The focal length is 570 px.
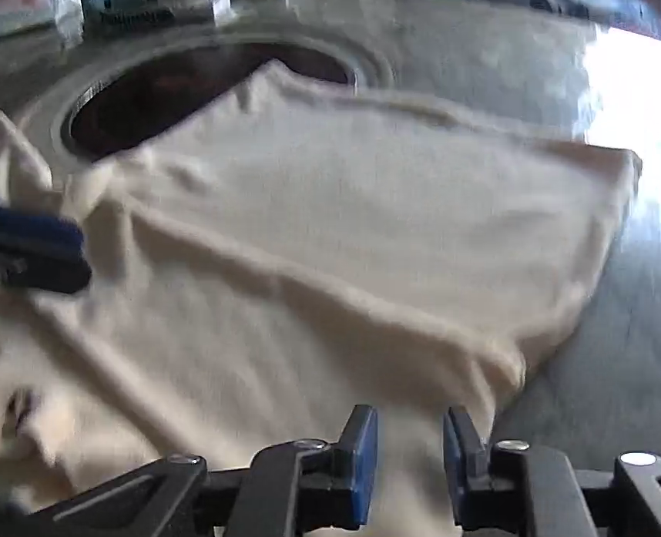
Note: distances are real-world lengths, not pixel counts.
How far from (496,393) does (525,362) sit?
0.024 metres

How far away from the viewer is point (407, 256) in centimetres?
26.7

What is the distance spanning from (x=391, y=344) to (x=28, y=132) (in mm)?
365

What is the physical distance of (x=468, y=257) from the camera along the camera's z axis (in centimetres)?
26.4

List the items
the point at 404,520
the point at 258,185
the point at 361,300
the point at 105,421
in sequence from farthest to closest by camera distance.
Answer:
the point at 258,185 > the point at 361,300 > the point at 105,421 > the point at 404,520

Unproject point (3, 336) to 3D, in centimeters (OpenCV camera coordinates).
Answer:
(-15.5, 3.0, 23.6)

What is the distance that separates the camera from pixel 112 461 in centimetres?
18.1

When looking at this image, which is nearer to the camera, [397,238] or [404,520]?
[404,520]

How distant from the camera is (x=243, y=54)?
49.9 cm

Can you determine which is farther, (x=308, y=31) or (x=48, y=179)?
(x=308, y=31)

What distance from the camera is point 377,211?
29.5 cm

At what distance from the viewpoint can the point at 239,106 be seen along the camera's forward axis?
403mm

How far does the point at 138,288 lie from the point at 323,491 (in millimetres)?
193

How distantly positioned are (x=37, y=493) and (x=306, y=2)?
1.938ft

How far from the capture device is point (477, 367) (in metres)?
0.205

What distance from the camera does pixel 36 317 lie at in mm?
244

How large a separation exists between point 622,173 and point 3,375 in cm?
34.2

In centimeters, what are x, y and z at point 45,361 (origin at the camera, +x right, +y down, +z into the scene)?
(-12.5, 3.9, 22.4)

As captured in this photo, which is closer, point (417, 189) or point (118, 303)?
point (118, 303)

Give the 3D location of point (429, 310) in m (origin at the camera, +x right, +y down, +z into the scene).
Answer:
(0.042, 0.018, 0.240)

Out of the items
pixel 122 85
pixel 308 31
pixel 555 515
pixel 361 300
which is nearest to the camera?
pixel 555 515

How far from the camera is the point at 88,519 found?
72 mm

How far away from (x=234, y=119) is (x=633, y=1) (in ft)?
5.475
